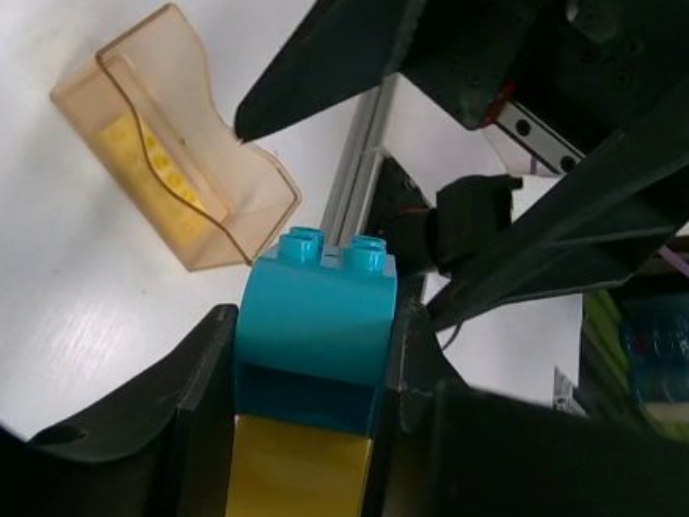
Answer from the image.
Length of the straight line joining pixel (110, 271) and pixel (189, 462)? In millimetres, please.
339 millimetres
Compute the depth of pixel (200, 267) in camera coordinates. In millimetres, please.
About 440 millimetres from the camera.
Camera distance of pixel (189, 462)? In millimetres, please.
That's 76 millimetres.
Depth reading at pixel (176, 461)? In millimetres, please.
Roughly 73 millimetres from the viewpoint.
Say how far pixel (609, 131) is from pixel (658, 310). In millimetres, please.
Estimated: 4635 millimetres.
Let me know the depth of pixel (609, 131). In millimetres, please.
That's 201 millimetres.
Calculate the distance from pixel (200, 267) to pixel (176, 461). In millimetres, please.
approx 377 millimetres
